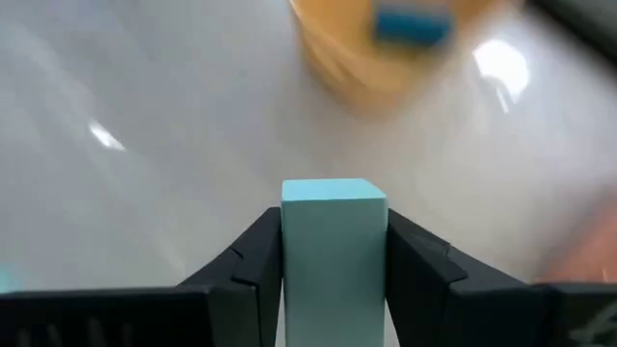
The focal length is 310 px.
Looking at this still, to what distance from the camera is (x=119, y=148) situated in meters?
0.228

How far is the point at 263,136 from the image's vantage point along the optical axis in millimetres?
234

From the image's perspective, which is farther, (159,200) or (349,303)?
(159,200)

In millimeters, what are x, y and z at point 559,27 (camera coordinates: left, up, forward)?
(-227, 129, 277)

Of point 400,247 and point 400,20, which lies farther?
point 400,20

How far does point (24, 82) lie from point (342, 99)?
9.84 inches

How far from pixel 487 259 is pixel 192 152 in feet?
0.717

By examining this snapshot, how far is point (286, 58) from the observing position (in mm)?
259

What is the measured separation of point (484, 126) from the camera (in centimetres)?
24.3

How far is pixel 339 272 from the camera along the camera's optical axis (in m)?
0.084

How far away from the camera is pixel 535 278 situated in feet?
0.675

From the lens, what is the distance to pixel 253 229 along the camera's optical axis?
0.284ft

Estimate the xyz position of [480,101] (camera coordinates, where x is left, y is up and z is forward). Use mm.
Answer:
(-140, 56, 250)

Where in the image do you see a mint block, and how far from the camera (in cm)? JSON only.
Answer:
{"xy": [334, 240], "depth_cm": 8.3}

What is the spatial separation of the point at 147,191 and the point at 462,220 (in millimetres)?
220

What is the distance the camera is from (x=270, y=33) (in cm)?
26.6

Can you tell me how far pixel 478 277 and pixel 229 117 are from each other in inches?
8.26

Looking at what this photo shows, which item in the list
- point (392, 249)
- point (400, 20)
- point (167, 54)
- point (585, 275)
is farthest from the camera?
point (167, 54)
